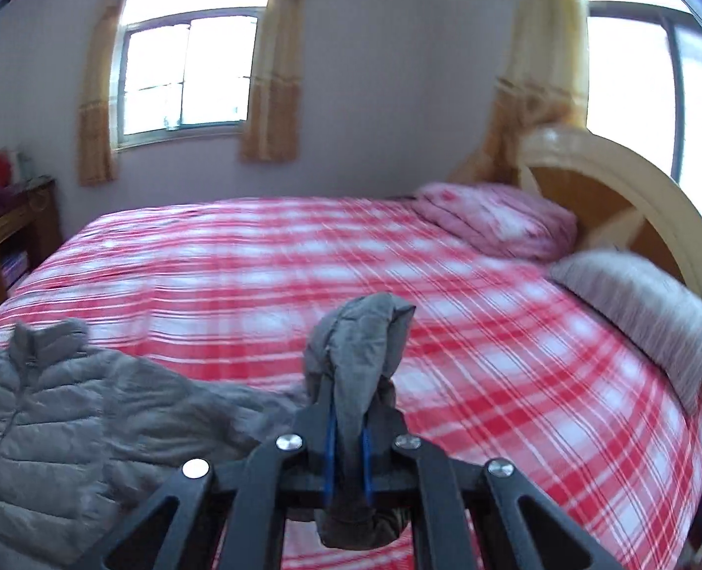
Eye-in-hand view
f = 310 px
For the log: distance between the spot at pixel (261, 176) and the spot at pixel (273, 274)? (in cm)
Somewhere around 153.7cm.
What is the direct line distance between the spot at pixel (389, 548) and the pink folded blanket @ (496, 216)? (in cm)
Looks like 95.2cm.
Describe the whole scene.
A gripper holds part of a grey quilted jacket over a bed with a red and white plaid cover. A pink folded blanket and a striped pillow lie near the curved headboard. Bright windows with yellowish curtains are in the background.
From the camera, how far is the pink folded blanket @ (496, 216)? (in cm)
About 89.8cm.
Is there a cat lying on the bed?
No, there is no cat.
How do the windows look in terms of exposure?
The windows are overexposed and look almost pure white.
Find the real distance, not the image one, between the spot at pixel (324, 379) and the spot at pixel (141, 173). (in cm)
approx 225.2cm
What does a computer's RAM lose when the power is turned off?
The data stored in it.
